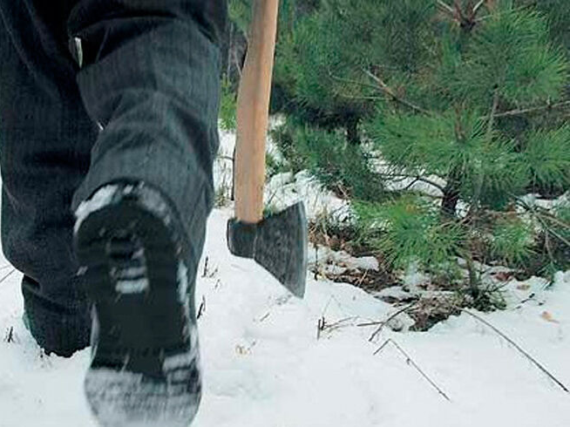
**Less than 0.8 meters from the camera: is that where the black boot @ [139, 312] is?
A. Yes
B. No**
B

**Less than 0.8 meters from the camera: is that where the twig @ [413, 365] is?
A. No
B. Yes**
A

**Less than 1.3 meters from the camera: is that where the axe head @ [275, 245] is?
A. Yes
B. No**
B

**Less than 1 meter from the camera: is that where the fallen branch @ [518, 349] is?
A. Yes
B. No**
B

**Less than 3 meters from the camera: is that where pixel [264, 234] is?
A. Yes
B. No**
A

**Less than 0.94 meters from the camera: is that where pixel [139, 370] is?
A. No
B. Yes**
A

